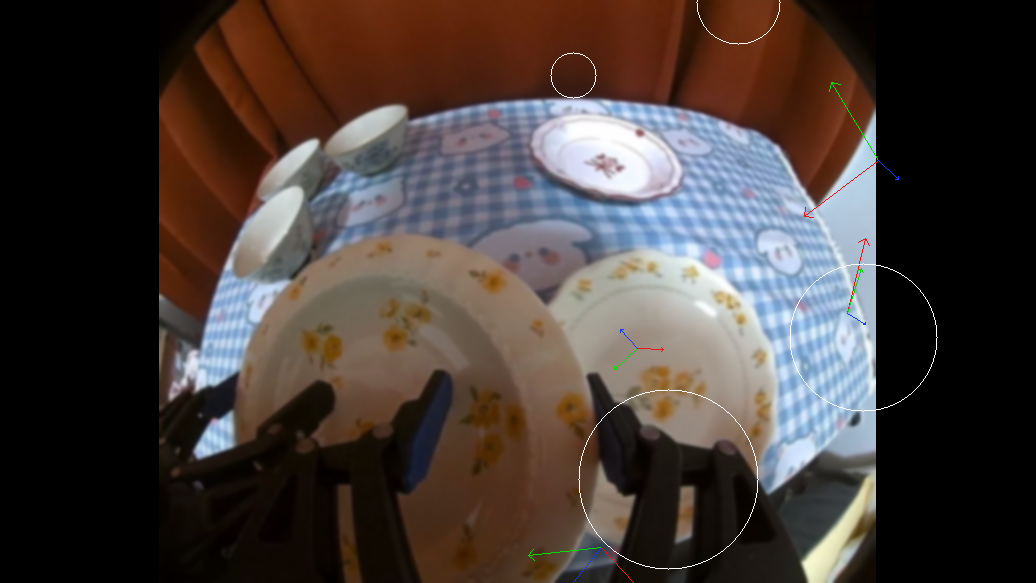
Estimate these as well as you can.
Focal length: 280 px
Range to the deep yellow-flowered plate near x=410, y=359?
The depth is 13.0 centimeters.

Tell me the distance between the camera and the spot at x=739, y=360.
It's 16.6 centimeters away.

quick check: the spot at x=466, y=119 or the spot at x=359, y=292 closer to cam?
The spot at x=359, y=292 is nearer the lens.

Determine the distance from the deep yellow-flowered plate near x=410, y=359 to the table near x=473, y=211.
Straight line: 18.7 centimeters.

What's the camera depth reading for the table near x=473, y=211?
Around 26.9 centimeters.

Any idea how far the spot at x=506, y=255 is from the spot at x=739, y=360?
Just about 22.1 centimeters.

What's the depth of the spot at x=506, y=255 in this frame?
About 24.3 centimeters.

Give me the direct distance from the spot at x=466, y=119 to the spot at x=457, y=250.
Roughly 36.5 centimeters in a straight line.

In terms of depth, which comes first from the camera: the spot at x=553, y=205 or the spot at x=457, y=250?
The spot at x=457, y=250, I think.

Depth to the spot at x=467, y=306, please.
The depth is 11.0 centimeters.

